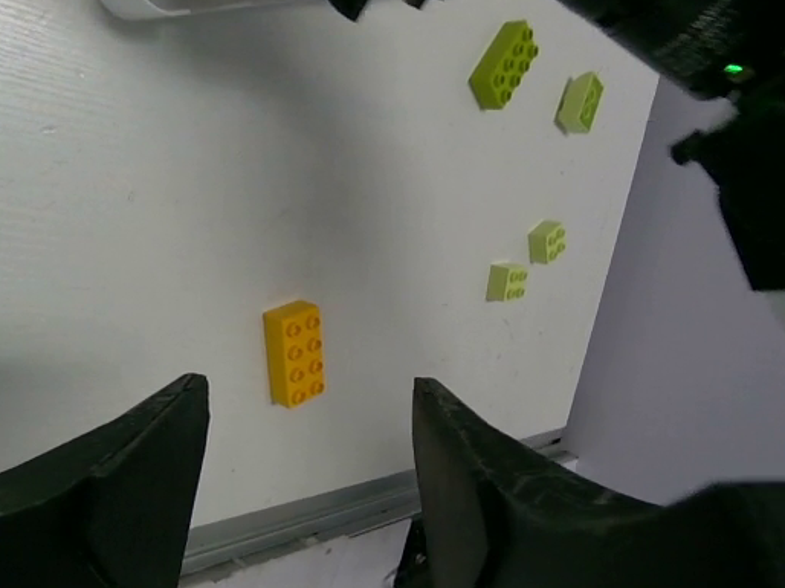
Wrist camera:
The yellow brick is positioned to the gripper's left.
